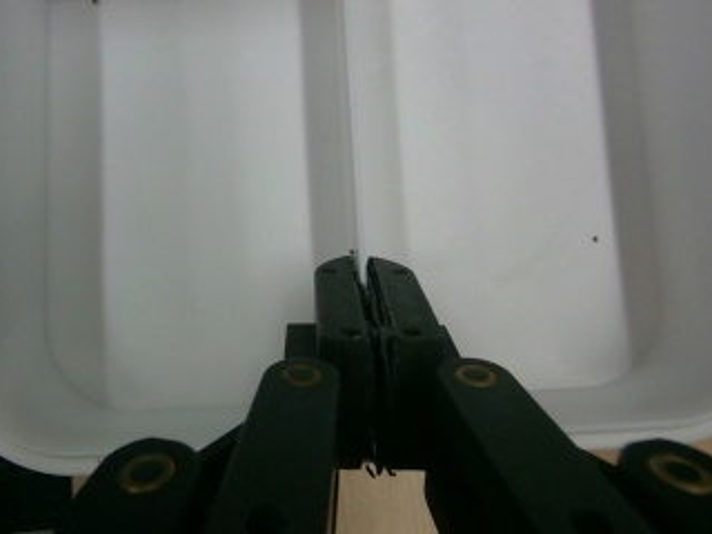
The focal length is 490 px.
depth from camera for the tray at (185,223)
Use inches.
8.0
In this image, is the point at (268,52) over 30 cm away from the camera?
No
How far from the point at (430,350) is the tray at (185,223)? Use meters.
0.154
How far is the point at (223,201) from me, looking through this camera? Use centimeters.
20.7
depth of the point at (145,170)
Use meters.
0.204
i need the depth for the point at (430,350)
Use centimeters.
8.0
